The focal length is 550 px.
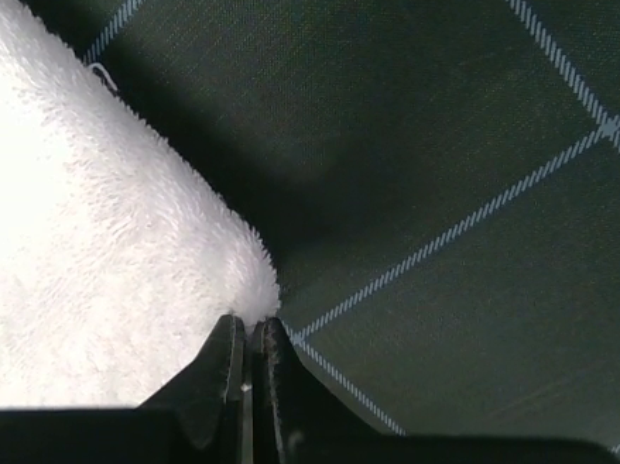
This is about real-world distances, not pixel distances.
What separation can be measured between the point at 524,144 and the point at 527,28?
0.095ft

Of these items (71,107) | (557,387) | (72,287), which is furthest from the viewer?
(557,387)

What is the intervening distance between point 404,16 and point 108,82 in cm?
8.0

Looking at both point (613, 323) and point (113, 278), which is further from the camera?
point (613, 323)

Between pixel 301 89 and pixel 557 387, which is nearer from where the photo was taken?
pixel 301 89

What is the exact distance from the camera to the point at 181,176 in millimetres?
141

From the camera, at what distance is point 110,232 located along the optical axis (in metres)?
0.145

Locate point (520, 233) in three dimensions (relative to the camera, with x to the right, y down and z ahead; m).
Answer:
(0.059, 0.001, 0.163)

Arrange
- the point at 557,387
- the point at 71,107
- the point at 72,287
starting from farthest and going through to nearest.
the point at 557,387, the point at 72,287, the point at 71,107

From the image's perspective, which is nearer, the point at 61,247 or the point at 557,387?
the point at 61,247

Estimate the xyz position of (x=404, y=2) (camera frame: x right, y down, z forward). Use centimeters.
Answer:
(2.2, -5.5, 13.7)

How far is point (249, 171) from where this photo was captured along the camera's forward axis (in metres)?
0.159

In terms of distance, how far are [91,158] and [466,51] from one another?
3.84 inches

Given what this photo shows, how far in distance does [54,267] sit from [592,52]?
151 mm

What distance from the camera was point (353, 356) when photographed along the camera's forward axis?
7.40 inches

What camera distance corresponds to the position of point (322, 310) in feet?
0.591

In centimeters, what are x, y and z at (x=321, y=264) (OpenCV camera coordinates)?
(0.3, 1.0, 17.2)

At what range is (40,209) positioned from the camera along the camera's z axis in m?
0.146

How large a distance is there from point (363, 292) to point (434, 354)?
0.110ft

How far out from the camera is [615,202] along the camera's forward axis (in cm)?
15.7

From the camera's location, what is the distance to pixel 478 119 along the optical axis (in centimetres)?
14.9

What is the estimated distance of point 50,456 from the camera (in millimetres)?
30

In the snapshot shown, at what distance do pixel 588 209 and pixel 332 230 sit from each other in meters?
0.070
